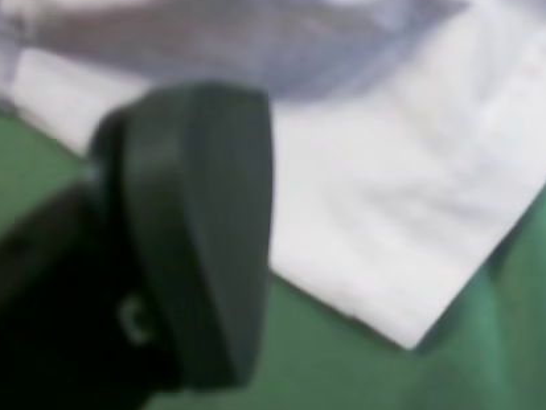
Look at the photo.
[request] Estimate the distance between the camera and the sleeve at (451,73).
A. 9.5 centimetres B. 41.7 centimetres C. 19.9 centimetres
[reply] C
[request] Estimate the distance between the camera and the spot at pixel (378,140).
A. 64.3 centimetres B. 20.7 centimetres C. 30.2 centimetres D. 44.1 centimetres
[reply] B
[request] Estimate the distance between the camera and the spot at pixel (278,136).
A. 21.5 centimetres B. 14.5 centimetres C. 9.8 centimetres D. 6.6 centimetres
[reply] A
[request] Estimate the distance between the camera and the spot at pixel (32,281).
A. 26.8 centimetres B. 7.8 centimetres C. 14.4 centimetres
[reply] B
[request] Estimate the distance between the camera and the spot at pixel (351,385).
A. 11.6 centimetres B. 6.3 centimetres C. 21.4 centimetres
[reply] C
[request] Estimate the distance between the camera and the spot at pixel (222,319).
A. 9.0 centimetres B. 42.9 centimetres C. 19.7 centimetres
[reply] A
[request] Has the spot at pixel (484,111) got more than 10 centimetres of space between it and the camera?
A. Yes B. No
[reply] A
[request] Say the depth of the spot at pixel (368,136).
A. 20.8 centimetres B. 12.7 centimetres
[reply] A
